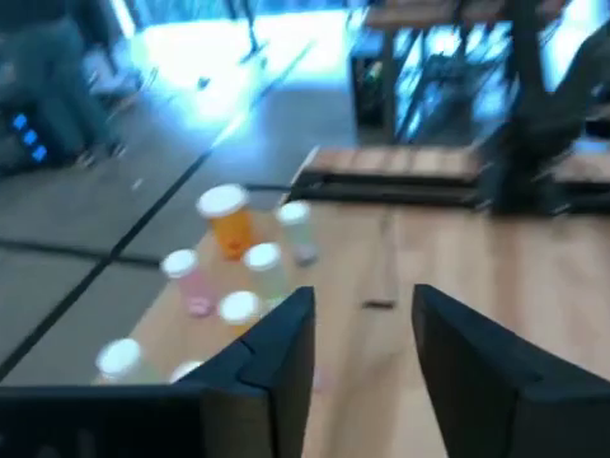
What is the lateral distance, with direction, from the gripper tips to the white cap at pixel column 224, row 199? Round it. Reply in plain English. Roughly 11 centimeters to the left for the white cap at pixel column 224, row 199.
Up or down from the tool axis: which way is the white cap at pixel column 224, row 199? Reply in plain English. In gripper coordinates, the vertical direction toward the white cap at pixel column 224, row 199 is down.
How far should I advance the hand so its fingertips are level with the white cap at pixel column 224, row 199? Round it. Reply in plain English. Roughly 28 centimeters.
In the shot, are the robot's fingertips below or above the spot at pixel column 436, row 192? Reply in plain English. In the shot, the robot's fingertips are below the spot at pixel column 436, row 192.
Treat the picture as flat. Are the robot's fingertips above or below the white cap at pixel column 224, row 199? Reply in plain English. The robot's fingertips appear below the white cap at pixel column 224, row 199 in the picture.
